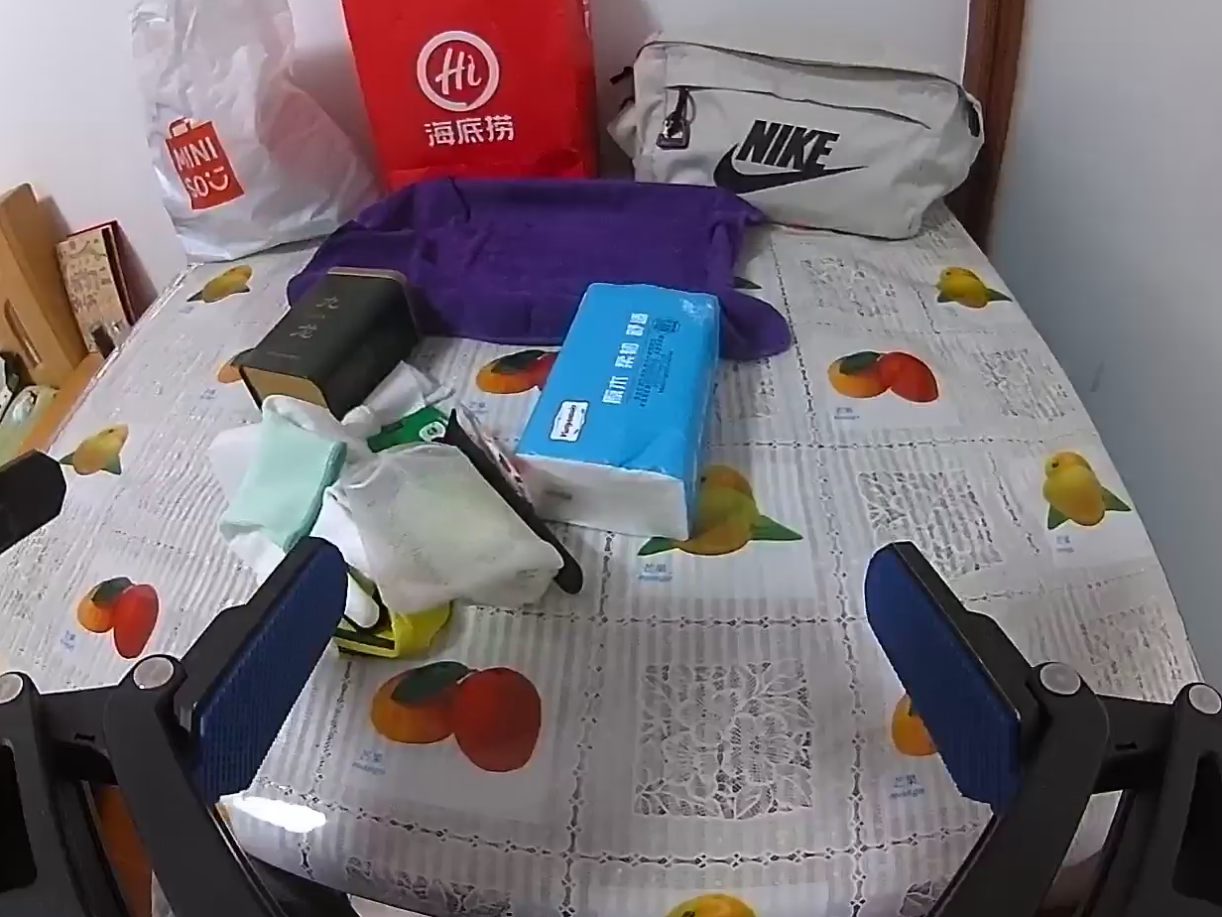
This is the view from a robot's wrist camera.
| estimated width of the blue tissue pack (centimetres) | 8.9 |
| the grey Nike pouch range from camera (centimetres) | 51.3 |
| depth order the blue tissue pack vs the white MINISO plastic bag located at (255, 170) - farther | white MINISO plastic bag |
